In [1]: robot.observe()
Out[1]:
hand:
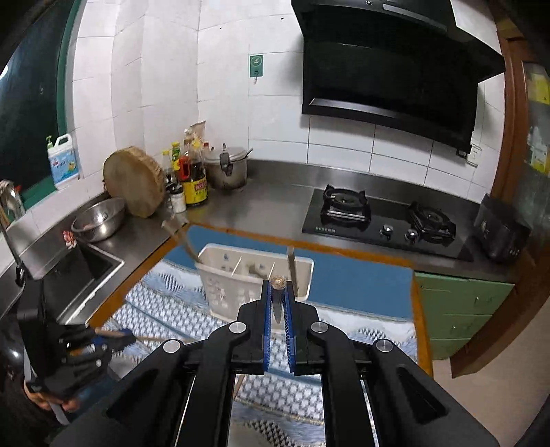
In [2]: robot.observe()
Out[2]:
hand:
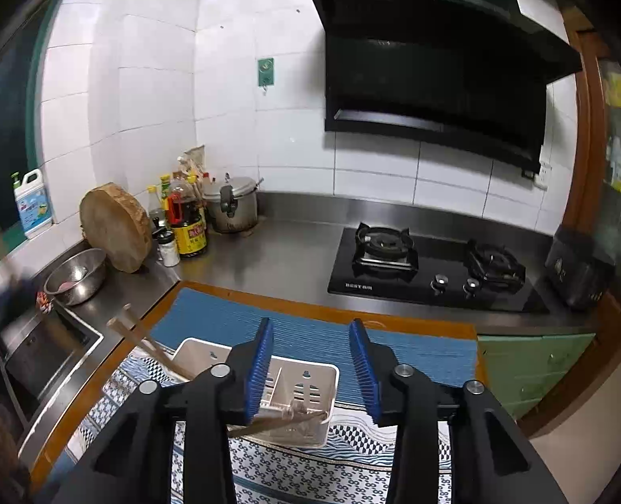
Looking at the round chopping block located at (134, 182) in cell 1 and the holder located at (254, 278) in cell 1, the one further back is the round chopping block.
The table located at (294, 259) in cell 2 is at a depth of 768 mm.
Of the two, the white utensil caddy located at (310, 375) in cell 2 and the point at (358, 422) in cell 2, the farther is the point at (358, 422) in cell 2.
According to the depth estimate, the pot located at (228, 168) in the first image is 851 mm from the camera.
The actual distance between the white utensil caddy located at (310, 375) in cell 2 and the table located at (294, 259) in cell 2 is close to 525 mm.
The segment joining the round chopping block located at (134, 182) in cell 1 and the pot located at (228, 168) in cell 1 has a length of 408 mm.
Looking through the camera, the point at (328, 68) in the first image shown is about 697 mm away.
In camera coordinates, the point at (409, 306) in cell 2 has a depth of 576 mm.
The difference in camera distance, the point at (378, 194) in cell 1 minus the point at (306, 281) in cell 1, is 642 mm.
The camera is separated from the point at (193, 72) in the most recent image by 821 mm.
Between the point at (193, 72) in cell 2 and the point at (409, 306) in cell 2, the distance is 1279 mm.
